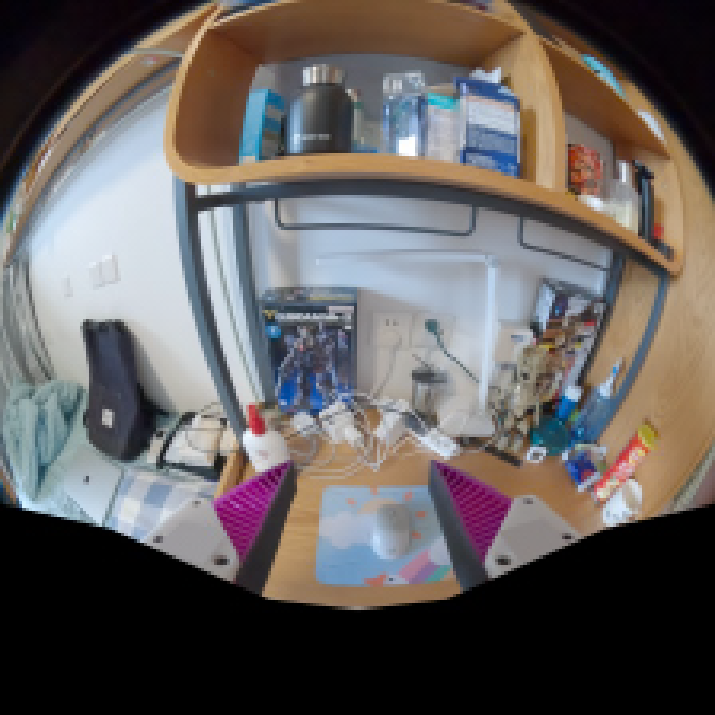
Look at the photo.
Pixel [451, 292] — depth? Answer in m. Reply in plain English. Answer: The distance between the lens and pixel [451, 292] is 0.561 metres.
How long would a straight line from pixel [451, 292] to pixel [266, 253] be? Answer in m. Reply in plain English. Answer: The vector from pixel [451, 292] to pixel [266, 253] has a length of 0.399 metres.
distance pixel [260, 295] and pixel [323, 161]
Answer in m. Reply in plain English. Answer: The actual distance between pixel [260, 295] and pixel [323, 161] is close to 0.430 metres.
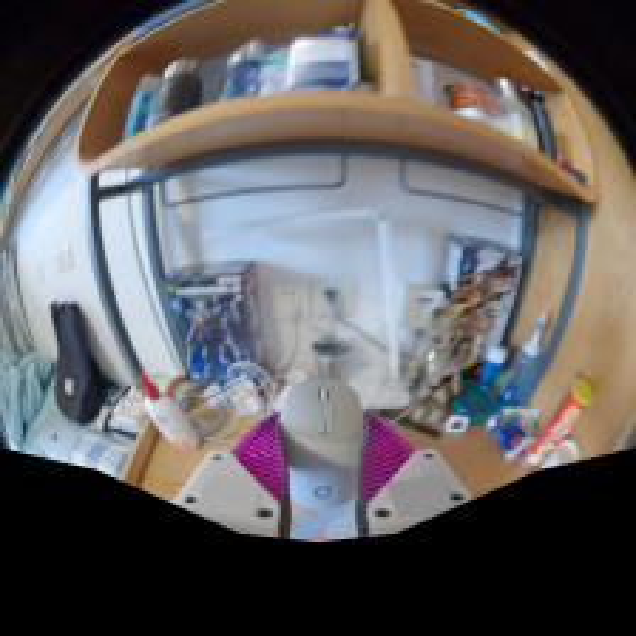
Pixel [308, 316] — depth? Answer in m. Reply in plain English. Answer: The distance between the lens and pixel [308, 316] is 0.561 metres.
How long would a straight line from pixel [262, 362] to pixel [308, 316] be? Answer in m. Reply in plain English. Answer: The vector from pixel [262, 362] to pixel [308, 316] has a length of 0.153 metres.
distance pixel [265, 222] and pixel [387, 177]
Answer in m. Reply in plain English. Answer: The actual distance between pixel [265, 222] and pixel [387, 177] is close to 0.254 metres.
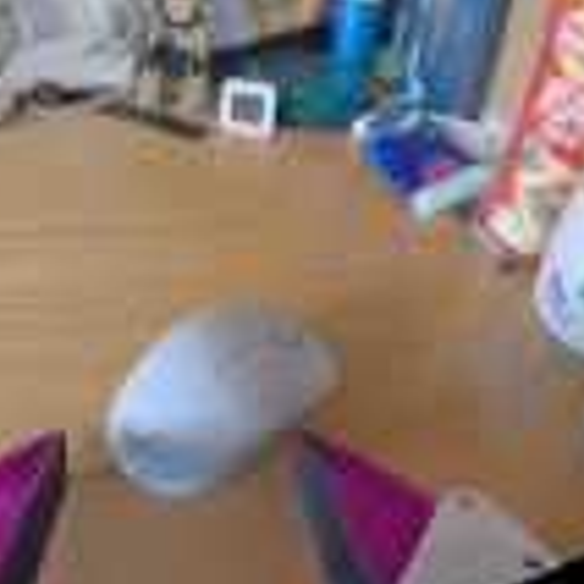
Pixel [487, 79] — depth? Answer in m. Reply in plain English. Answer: The distance between the lens and pixel [487, 79] is 0.415 metres.
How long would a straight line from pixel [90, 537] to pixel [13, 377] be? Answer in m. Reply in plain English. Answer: The vector from pixel [90, 537] to pixel [13, 377] has a length of 0.092 metres.
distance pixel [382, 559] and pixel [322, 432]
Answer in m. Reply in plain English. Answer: The actual distance between pixel [382, 559] and pixel [322, 432] is close to 0.131 metres.
